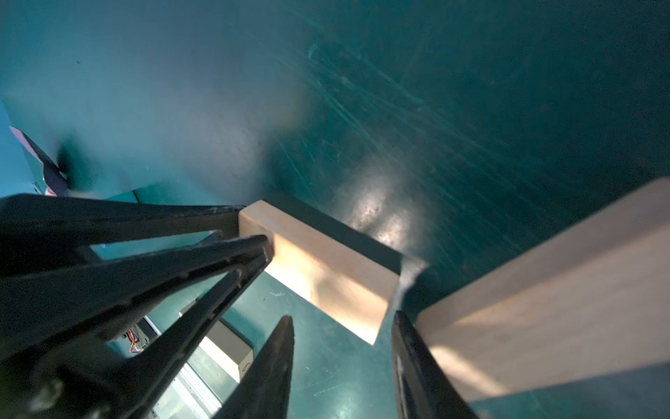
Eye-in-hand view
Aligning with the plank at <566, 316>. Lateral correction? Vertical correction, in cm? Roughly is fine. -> right by 6 and up by 4
